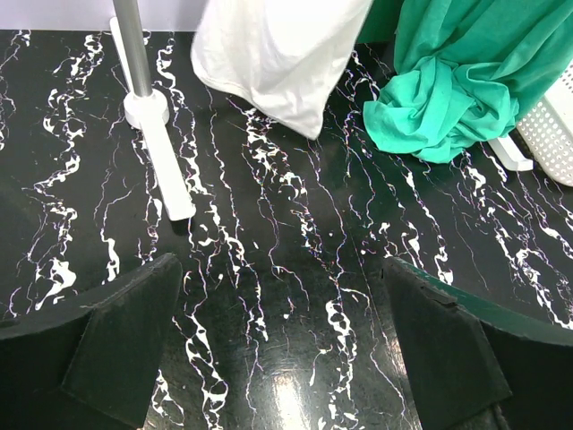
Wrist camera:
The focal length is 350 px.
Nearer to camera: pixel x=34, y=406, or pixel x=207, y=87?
pixel x=34, y=406
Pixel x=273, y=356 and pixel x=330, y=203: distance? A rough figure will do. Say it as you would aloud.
twenty-two centimetres
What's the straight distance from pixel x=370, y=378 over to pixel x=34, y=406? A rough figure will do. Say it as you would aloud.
thirty-eight centimetres
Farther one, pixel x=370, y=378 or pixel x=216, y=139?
pixel x=216, y=139
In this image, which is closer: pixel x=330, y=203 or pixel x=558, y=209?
pixel x=330, y=203
